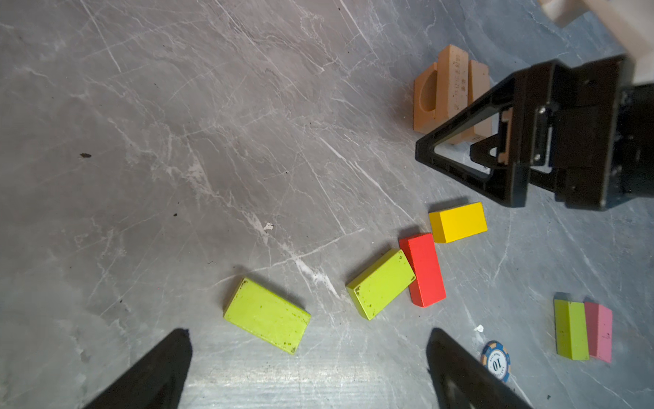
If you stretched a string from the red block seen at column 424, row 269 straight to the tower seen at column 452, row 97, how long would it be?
Around 0.153m, point to point.
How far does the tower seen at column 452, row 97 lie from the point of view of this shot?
The tower seen at column 452, row 97 sits about 0.240m away.
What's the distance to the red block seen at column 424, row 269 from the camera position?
Roughly 0.241m from the viewpoint.
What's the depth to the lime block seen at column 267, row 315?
Around 0.182m.
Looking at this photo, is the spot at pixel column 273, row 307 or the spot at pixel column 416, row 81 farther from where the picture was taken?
The spot at pixel column 416, row 81, by depth.
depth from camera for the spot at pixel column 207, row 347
I'd estimate 0.177m.
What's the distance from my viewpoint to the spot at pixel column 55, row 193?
0.152m or so.
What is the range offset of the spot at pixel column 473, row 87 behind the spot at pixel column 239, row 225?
The gap is 0.058m.
